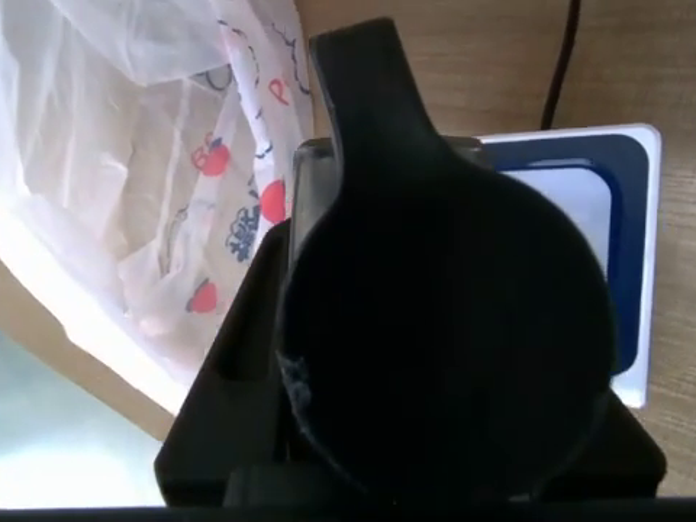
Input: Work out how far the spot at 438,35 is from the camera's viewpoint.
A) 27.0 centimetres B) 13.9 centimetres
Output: A
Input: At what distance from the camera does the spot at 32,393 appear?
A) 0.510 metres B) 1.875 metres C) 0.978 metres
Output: B
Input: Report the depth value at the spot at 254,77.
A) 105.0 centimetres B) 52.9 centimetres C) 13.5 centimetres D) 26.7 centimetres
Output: D
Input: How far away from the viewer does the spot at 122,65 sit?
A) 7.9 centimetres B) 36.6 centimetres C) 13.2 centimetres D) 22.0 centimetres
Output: B
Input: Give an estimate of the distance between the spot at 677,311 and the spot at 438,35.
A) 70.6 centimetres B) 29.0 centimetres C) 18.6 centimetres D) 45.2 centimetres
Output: C
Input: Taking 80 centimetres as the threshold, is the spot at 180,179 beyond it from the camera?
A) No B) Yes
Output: A
